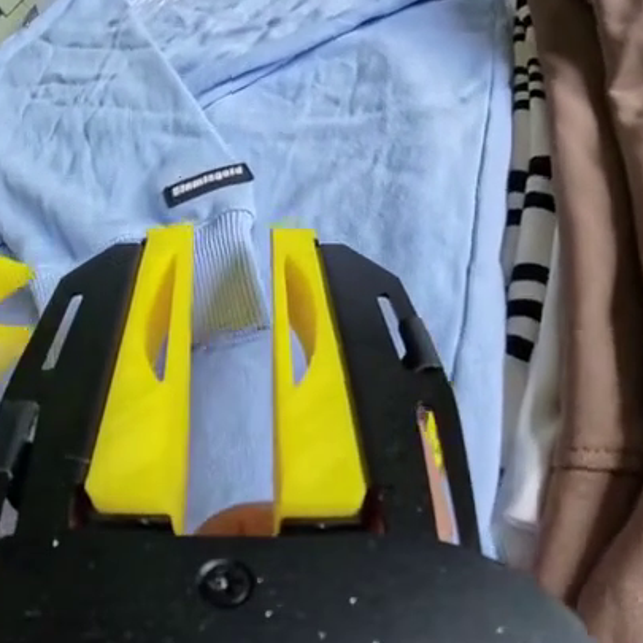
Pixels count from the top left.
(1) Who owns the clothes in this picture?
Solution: The photo can't tell me who owns the clothes.
(2) Which lies at a shorter distance from the camera: the point at column 219, row 111 or the point at column 202, row 437?
Solution: the point at column 202, row 437
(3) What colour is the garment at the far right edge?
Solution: The garment at the far right edge is brown.
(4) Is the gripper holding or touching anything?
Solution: The jaws are open with the ribbed cuff of a garment near their tips, but nothing appears to be gripped, and I can't tell if they are touching it.
(5) Now determine: the point at column 337, row 183 or the blue sweater at column 297, row 54, which is farther from the camera?
Solution: the blue sweater at column 297, row 54
